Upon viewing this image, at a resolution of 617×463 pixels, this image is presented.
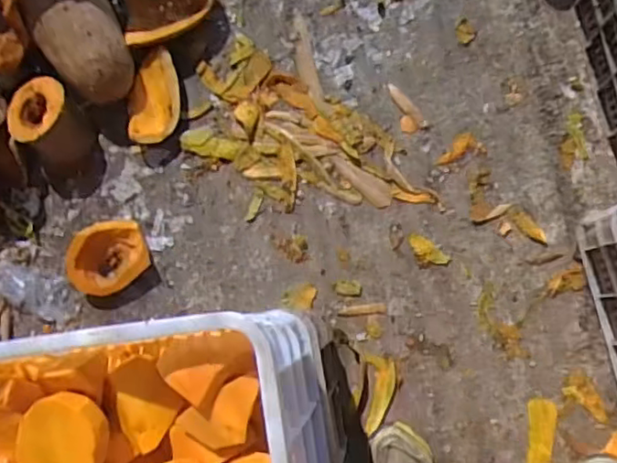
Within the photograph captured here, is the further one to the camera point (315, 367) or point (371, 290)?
point (371, 290)

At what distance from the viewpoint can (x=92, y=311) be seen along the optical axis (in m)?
1.095

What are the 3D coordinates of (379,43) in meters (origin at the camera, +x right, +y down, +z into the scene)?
(0.124, -0.329, 1.086)

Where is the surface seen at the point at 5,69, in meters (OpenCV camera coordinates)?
(-0.526, -0.281, 1.078)

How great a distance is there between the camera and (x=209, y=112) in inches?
43.66

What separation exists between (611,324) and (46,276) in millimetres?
956

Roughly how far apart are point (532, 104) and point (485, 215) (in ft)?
0.669

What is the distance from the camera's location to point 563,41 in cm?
104.4

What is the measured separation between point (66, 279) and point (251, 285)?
33.4cm

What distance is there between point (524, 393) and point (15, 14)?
3.488 ft

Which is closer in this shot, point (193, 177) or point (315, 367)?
point (315, 367)

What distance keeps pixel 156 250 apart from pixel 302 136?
326 mm

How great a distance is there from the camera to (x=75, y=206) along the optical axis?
3.668ft

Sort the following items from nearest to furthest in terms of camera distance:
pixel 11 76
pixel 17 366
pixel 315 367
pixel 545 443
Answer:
pixel 17 366 < pixel 315 367 < pixel 545 443 < pixel 11 76

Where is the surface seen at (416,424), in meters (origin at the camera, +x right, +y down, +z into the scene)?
(0.175, 0.311, 1.002)

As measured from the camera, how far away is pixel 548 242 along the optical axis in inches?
40.14

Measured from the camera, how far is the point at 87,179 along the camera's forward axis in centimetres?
111.6

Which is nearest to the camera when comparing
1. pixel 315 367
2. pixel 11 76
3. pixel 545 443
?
pixel 315 367

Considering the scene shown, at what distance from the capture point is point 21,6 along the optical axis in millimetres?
1076

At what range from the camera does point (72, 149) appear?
110.3cm

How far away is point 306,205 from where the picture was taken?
1075 mm

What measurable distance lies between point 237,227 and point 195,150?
6.24 inches

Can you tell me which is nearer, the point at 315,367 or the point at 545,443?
the point at 315,367
